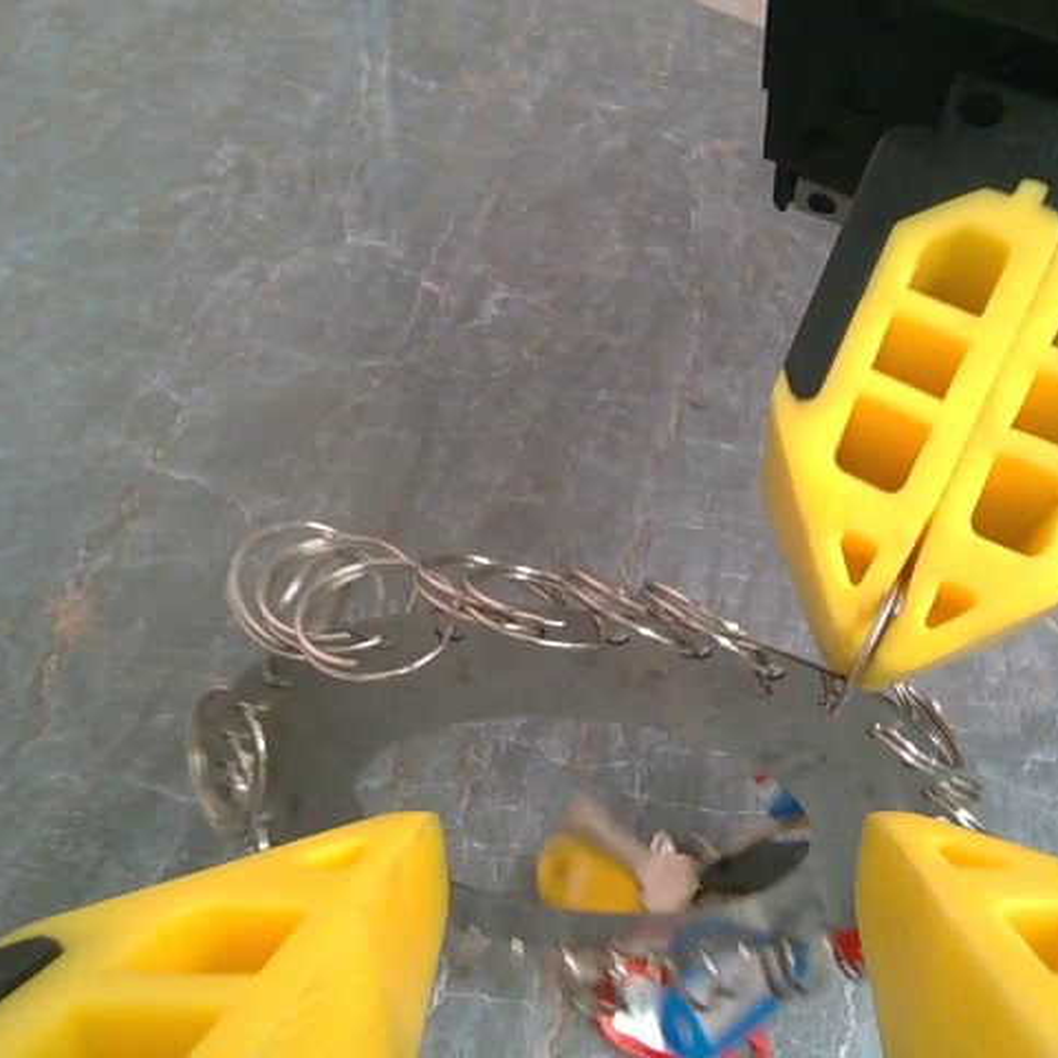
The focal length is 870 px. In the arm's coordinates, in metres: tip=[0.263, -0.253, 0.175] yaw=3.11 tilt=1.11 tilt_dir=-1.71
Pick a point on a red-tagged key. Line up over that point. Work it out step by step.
Red-tagged key: pixel (629, 1023)
Where the gripper would land: (533, 1044)
Offset right in the image ≈ 0.024 m
Offset up in the image ≈ 0.005 m
Image right, in the arm's axes = (cos(yaw), sin(yaw)) = (cos(3.11), sin(3.11)) = (-1.000, 0.032)
Image up, in the arm's axes = (-sin(yaw), cos(yaw)) = (-0.032, -1.000)
Move = offset right · image right + offset up · image up = 0.024 · (-1.000, 0.032) + 0.005 · (-0.032, -1.000) = (-0.024, -0.004) m
Goal = tip + move = (0.263, -0.253) + (-0.024, -0.004) = (0.239, -0.257) m
Distance to move = √((-0.024)² + (-0.004)²) = 0.024 m
Lined up before the move (within 0.02 m)? 0.024 ≥ 0.02, so no
